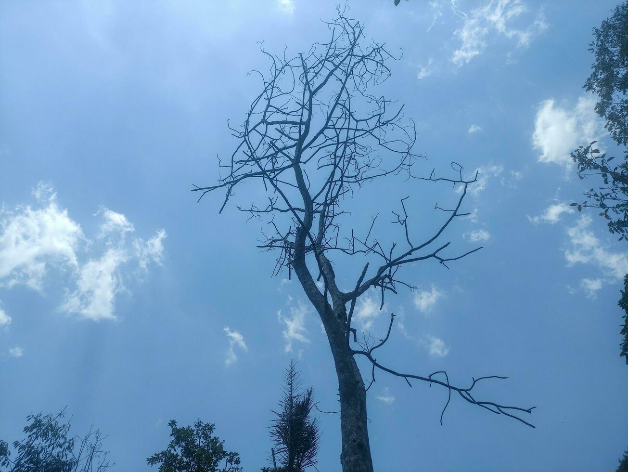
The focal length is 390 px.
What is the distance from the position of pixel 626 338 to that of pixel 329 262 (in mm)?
13221

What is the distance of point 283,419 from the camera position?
17.1ft

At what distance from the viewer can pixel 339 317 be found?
288 cm

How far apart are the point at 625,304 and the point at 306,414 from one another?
12317 millimetres

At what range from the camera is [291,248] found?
123 inches

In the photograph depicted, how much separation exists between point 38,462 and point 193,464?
23.5 ft

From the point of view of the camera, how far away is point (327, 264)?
3.54 metres

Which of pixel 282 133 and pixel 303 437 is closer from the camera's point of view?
pixel 282 133

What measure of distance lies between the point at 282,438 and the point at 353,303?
3.36 meters

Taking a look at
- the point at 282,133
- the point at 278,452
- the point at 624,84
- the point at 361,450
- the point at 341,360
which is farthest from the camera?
the point at 624,84

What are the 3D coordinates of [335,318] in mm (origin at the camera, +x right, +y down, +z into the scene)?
(146, 568, 2682)

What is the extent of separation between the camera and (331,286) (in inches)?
128

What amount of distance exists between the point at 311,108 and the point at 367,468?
2672 millimetres

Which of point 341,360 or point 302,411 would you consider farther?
point 302,411

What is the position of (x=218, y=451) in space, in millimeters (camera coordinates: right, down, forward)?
(-1992, 4479, 8062)

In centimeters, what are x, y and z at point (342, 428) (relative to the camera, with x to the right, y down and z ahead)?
(17, 112, 225)

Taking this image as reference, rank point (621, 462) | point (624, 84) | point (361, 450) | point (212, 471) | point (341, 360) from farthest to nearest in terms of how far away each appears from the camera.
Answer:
point (624, 84) → point (621, 462) → point (212, 471) → point (341, 360) → point (361, 450)

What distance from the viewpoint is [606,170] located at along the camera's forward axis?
10.1m

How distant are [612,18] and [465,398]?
2103cm

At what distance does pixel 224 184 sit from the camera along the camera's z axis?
3.41m

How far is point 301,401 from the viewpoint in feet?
17.8

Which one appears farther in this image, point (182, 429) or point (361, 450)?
point (182, 429)

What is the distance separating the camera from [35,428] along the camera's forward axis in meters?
12.0
